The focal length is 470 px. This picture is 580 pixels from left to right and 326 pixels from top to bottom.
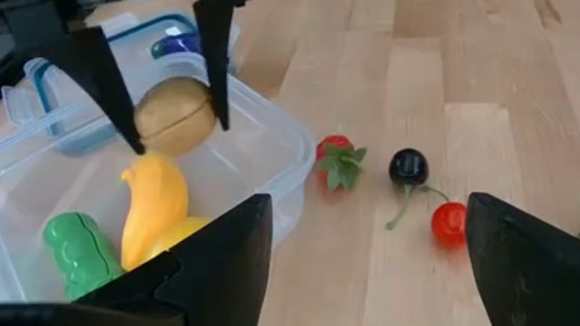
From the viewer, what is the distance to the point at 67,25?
218 mm

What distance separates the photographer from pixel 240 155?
35.6 cm

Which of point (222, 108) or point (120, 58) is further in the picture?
point (120, 58)

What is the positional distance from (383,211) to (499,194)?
75 mm

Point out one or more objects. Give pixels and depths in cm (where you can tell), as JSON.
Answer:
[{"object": "dark berry", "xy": [407, 168], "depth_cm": 29.5}, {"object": "clear tupperware", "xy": [274, 155]}]

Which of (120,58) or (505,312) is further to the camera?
(120,58)

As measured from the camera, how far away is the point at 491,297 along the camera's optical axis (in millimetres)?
91

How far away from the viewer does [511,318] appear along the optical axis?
8.4cm

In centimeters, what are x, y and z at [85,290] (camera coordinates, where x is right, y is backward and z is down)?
(-10.8, -26.2, 6.8)

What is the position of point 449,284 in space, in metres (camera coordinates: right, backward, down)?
(0.088, -0.253, 0.067)

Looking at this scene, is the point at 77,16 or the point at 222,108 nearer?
the point at 77,16

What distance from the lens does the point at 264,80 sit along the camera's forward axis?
42.5cm

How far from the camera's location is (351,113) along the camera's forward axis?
370 mm

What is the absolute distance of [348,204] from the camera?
306 millimetres

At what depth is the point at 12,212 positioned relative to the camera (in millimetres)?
356

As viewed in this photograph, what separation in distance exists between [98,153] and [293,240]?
190mm

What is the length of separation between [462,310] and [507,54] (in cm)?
24.9

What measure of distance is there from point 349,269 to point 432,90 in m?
0.18
